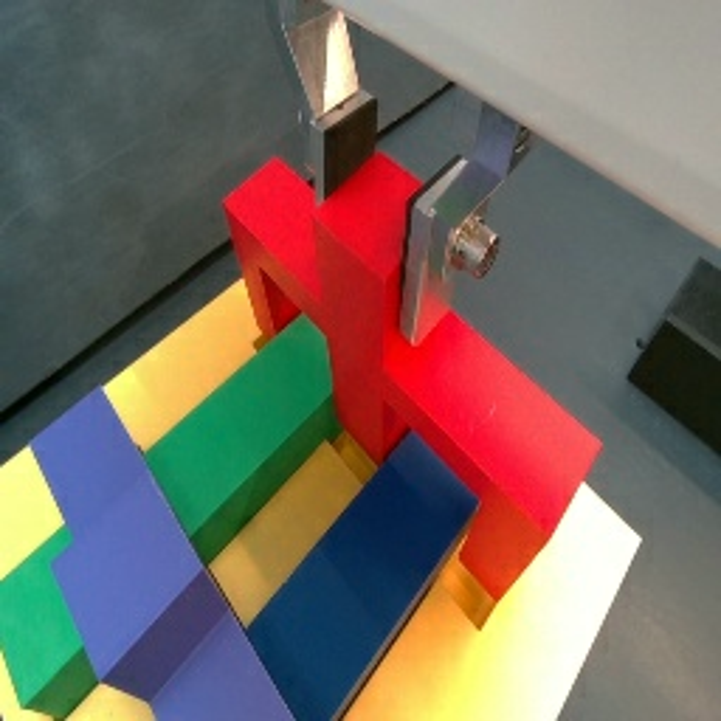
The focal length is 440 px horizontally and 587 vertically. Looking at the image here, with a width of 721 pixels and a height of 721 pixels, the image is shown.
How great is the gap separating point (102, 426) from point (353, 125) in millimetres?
129

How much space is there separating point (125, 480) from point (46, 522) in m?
0.070

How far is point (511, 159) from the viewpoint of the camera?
0.312 ft

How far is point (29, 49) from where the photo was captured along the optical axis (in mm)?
279

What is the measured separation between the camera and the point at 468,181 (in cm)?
10.7

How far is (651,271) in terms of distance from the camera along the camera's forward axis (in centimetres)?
36.4

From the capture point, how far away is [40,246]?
0.941 feet

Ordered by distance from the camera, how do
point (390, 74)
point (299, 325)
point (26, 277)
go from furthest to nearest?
point (390, 74) → point (26, 277) → point (299, 325)

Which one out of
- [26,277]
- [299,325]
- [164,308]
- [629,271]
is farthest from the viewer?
[629,271]

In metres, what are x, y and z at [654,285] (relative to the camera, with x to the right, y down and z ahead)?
(0.247, -0.048, 0.357)

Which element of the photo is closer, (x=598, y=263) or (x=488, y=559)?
(x=488, y=559)

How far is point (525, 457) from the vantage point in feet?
0.434

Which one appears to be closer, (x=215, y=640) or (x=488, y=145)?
(x=488, y=145)

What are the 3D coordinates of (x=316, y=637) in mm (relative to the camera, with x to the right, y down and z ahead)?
(-12, 72, 153)

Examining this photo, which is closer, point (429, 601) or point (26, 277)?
point (429, 601)

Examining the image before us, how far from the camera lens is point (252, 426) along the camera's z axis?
192 millimetres

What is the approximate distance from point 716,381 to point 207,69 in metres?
0.387

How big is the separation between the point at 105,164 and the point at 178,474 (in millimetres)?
211

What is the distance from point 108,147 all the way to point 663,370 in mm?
394

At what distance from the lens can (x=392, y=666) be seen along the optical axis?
0.177 m

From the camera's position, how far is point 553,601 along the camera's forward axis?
0.623ft

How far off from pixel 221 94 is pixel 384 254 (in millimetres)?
283

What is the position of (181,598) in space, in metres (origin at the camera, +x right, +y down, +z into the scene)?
(-0.046, 0.048, 0.118)
